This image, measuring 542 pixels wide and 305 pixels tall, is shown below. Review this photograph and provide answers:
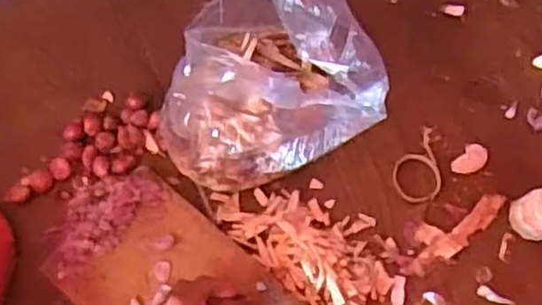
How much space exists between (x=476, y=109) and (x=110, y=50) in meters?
0.384

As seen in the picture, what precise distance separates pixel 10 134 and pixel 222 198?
0.229 meters

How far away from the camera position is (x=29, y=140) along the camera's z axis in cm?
70.6

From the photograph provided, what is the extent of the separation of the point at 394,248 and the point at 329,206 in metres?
0.071

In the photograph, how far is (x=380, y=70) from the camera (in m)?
0.552

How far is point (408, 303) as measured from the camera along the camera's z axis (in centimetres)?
62.6

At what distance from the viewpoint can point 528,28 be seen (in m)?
0.714

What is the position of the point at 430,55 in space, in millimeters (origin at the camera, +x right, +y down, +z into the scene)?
(161, -98, 708)

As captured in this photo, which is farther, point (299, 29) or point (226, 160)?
point (226, 160)

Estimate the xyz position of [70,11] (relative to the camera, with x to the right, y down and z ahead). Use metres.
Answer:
(-0.215, -0.152, 0.754)

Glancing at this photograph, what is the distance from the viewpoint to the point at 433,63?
2.312 ft

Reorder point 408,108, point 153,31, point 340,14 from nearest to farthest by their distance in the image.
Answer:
point 340,14 < point 408,108 < point 153,31

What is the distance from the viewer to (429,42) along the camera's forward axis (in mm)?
712

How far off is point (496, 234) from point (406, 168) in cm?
10.1

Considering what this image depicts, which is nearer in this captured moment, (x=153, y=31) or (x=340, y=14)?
(x=340, y=14)

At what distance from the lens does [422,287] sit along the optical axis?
0.630 m

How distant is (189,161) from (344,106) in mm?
150

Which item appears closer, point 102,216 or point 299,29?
point 299,29

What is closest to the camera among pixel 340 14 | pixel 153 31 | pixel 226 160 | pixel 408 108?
pixel 340 14

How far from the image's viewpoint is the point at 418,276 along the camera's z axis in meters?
0.632

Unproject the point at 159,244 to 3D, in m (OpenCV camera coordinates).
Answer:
(-0.102, 0.084, 0.637)

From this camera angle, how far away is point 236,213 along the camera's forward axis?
65.6cm

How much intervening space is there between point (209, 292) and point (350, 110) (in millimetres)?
192
